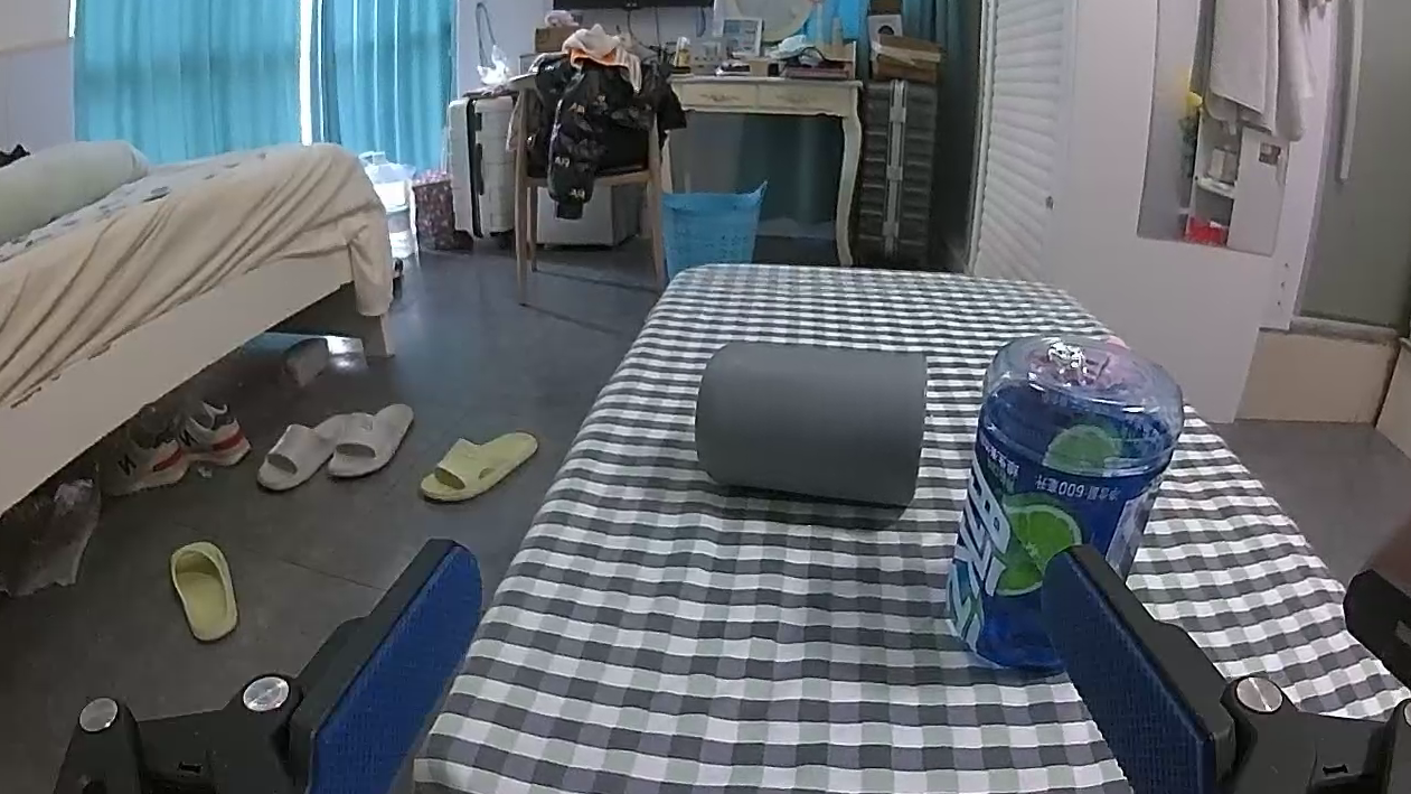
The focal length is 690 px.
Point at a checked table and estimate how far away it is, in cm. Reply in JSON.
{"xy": [786, 662], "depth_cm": 23.0}
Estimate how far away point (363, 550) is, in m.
0.98
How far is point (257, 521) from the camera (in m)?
1.00
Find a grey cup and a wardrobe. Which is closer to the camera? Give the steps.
Grey cup: at (810, 421), depth: about 29.8 cm
Wardrobe: at (1076, 57), depth: about 120.0 cm
Compare the depths: 29.8 < 120.0
Closer: grey cup
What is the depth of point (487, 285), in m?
2.30
